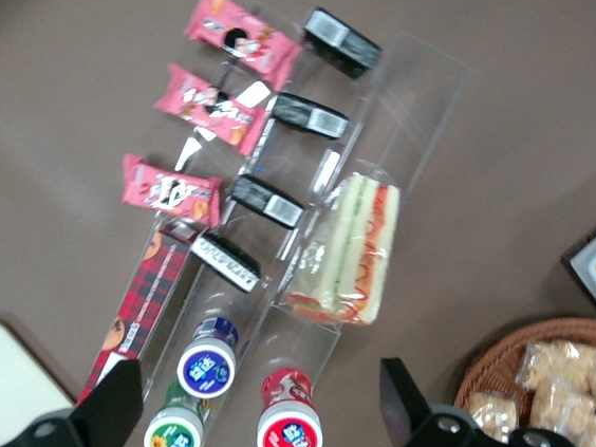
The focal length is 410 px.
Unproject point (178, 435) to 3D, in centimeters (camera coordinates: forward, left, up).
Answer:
(39.3, 11.7, -20.8)

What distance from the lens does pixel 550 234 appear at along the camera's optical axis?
1.853 ft

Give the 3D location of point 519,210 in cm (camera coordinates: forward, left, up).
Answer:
(55.8, -30.2, 1.7)

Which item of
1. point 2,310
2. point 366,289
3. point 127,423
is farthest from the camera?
point 2,310

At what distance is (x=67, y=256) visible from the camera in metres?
0.535

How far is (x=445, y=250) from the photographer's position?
1.841ft

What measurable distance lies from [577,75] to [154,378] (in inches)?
27.19

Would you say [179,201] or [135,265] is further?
[135,265]

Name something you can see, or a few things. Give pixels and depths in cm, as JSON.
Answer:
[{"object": "red-capped bottle", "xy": [292, 429], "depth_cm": 33.4}]

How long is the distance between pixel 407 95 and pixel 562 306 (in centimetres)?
37.2

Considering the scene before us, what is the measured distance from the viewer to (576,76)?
53.7 cm

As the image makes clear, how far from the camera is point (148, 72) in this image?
51.1cm

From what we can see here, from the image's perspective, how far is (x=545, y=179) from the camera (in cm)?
55.4

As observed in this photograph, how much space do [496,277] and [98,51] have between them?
0.606 meters

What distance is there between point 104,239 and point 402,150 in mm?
412

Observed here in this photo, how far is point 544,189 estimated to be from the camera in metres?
0.556

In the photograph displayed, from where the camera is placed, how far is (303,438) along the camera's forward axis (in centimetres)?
33.5

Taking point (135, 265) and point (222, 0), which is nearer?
point (222, 0)
